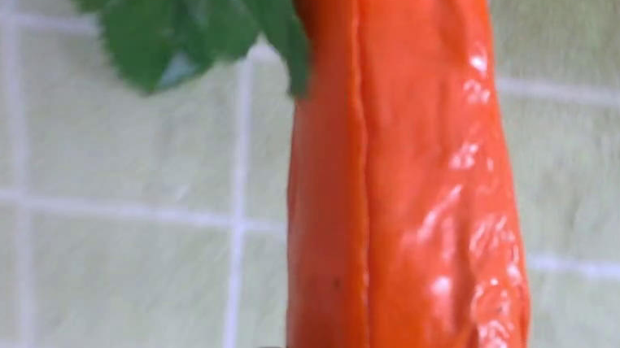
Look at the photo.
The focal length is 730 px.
A string stretched from point [320, 115] to point [187, 132] would measure 7.9 cm.
The vector from point [2, 69] to point [561, 96] has a length of 12.0 cm.
The distance of point [144, 161] from point [127, 224] is about 1.6 cm.
Measured from the camera, point [127, 224] is 17.3 cm away.
Point [561, 96] has a depth from the camera of 15.5 cm.
Point [320, 115] appears at a camera distance of 9.3 cm.
The picture puts point [144, 161] at a depth of 16.9 cm.
